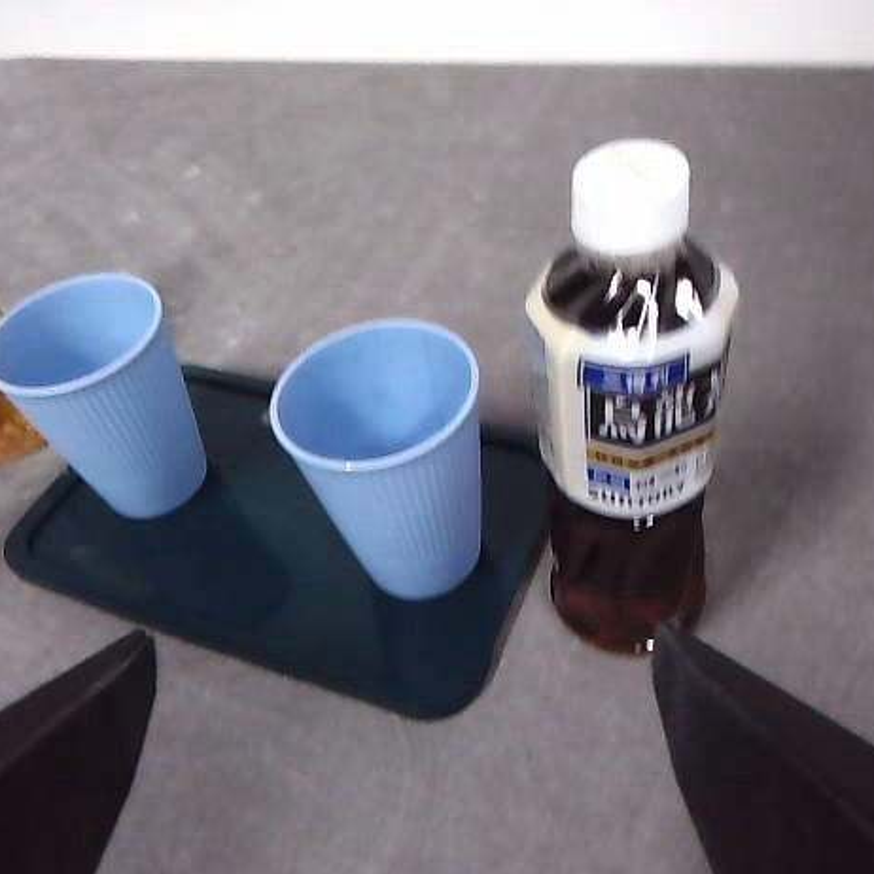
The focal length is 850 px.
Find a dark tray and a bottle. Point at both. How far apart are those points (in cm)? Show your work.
Dark tray: at (246, 572), depth ≈ 41.2 cm
Bottle: at (629, 311), depth ≈ 23.6 cm
Difference in the image plane ≈ 16.9 cm
Depth difference = 41.2 - 23.6 = 17.6 cm
Distance = √(difference in the image plane² + depth difference²) = √(16.9² + 17.6²) = 24.4 cm
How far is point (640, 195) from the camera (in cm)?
22.0
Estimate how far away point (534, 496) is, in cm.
41.3
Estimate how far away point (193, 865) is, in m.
0.33
